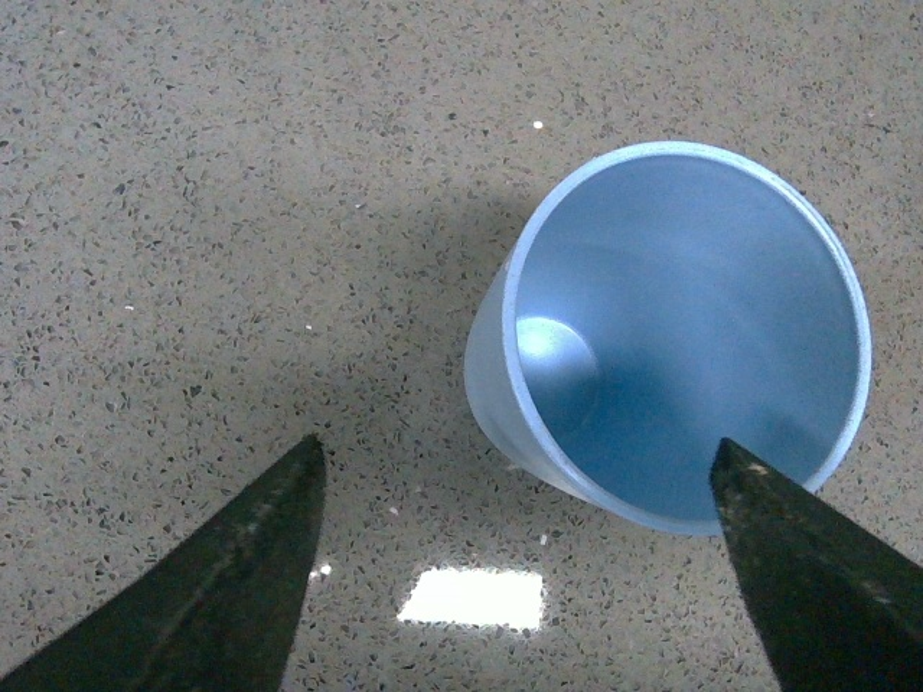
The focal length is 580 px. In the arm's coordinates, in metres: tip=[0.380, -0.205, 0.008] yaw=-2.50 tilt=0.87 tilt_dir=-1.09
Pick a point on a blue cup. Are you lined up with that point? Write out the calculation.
Blue cup: at (678, 332)
Going straight down, the gripper lands at: (518, 459)
Error right in the image ~ 0.063 m
Error up in the image ~ 0.046 m
Image right, in the arm's axes = (cos(yaw), sin(yaw)) = (cos(-2.50), sin(-2.50)) = (-0.801, -0.598)
Image up, in the arm's axes = (-sin(yaw), cos(yaw)) = (0.598, -0.801)
Move = error right * image right + error up * image up = 0.063 * (-0.801, -0.598) + 0.046 * (0.598, -0.801) = (-0.023, -0.075) m
New position = tip + move = (0.380, -0.205) + (-0.023, -0.075) = (0.357, -0.280) m
Length of the move = sqrt((-0.023)**2 + (-0.075)**2) = 0.078 m
Lined up (within 0.02 m)? 0.078 >= 0.02, so no
